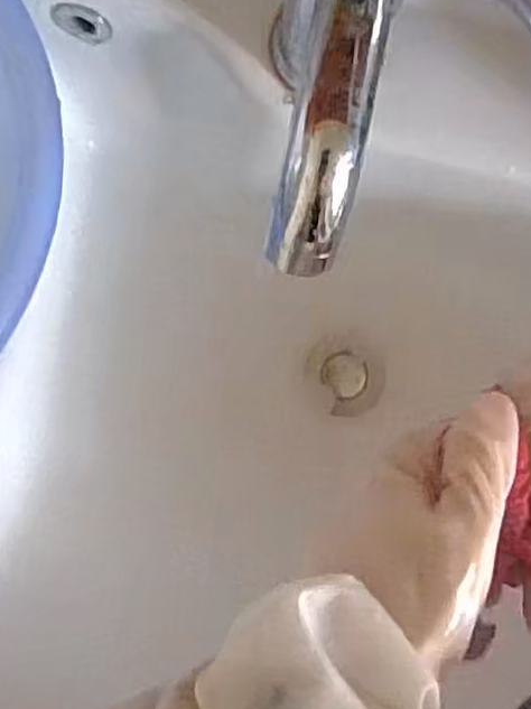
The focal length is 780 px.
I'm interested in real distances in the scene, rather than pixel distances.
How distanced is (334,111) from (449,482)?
0.463ft

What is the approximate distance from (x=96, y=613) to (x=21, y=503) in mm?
82

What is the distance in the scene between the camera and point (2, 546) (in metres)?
0.465

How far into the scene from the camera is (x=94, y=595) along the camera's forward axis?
0.489 meters

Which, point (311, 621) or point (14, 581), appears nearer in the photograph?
point (311, 621)

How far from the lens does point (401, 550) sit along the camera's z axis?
28.0cm

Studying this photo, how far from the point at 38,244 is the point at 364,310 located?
293 millimetres

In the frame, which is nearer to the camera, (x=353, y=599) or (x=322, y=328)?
(x=353, y=599)

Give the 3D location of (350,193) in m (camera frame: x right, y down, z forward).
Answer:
(0.030, -0.058, 0.281)

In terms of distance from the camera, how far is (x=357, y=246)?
559 millimetres

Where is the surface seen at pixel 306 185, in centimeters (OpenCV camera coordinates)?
(1.5, -5.9, 27.6)

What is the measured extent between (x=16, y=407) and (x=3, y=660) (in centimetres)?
14.6

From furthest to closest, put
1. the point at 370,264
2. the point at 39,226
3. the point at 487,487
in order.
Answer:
the point at 370,264, the point at 39,226, the point at 487,487

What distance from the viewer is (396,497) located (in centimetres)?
28.6

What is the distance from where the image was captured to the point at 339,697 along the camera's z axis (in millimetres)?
256

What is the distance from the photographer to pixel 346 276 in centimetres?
56.5

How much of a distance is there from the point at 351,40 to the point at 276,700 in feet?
0.725

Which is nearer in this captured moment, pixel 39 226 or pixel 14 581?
pixel 39 226

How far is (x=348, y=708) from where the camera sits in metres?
0.257

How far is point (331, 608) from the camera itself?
0.261 meters

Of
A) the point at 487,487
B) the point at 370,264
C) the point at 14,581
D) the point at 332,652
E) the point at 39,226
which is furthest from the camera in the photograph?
the point at 370,264

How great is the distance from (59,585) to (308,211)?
31.0cm

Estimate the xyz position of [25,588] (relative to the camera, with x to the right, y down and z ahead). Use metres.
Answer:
(-0.141, 0.138, 0.466)
